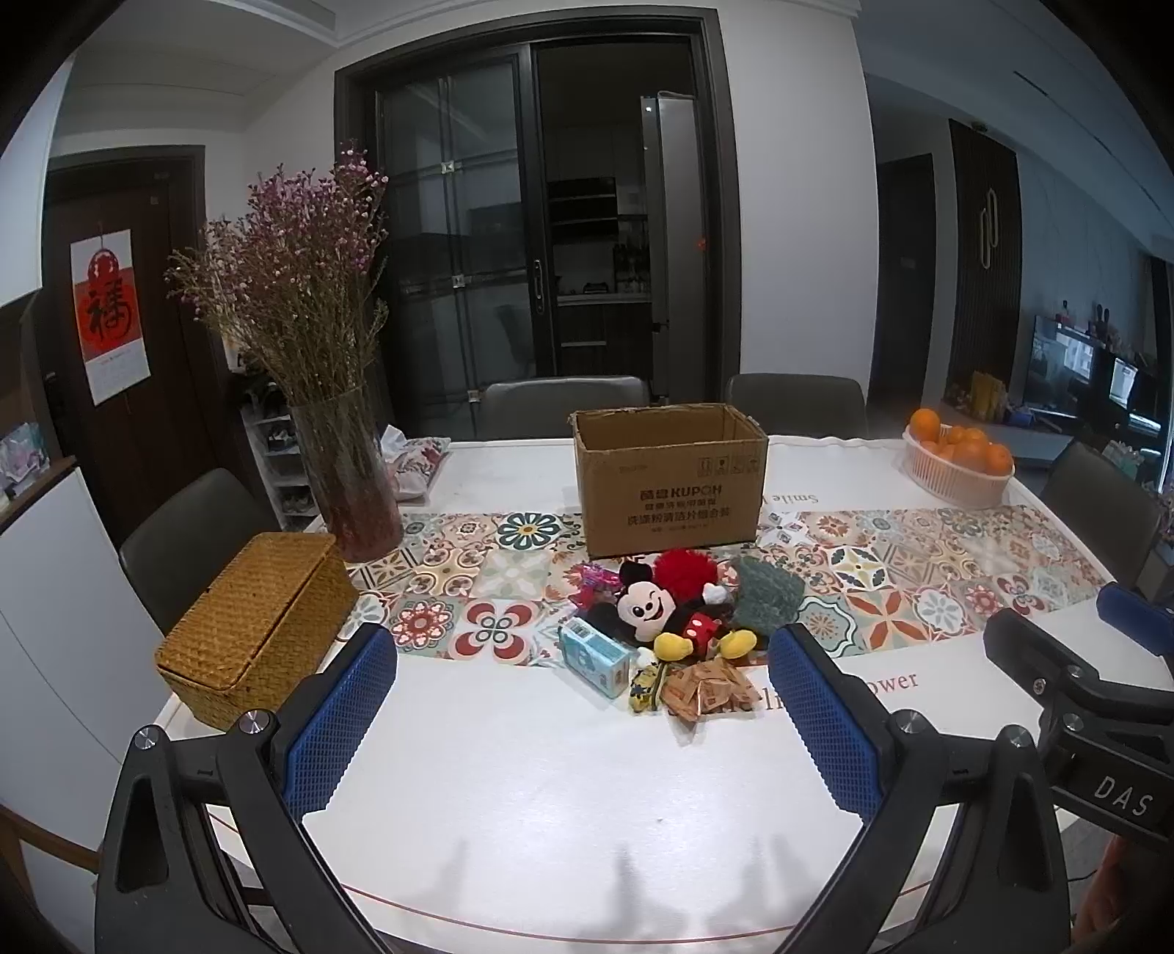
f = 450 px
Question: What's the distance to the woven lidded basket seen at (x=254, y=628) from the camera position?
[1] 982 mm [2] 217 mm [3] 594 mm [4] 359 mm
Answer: 4

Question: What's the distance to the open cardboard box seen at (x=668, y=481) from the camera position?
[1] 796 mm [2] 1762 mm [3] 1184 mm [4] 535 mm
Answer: 4

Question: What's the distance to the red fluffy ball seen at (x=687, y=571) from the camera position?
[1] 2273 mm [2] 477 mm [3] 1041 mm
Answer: 2

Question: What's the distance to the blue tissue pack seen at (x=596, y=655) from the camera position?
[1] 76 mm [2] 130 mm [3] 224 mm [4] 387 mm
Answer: 4

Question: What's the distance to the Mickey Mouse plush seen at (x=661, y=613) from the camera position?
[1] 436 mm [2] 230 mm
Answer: 1

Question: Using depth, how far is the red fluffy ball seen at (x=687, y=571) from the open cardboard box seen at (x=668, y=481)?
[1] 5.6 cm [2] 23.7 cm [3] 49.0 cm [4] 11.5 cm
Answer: 4

